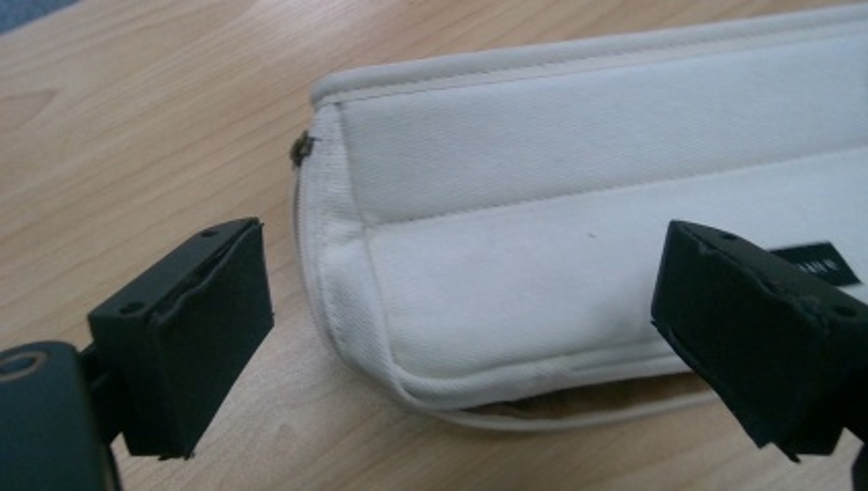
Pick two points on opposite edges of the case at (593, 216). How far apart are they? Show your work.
Actual span: about 12.3 cm
Edges: (571, 42), (619, 417)
Apparent span = sqrt((619 - 571)^2 + (417 - 42)^2) = 378 px
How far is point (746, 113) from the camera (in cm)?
15.3
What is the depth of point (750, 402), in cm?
7.3
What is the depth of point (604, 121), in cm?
14.7
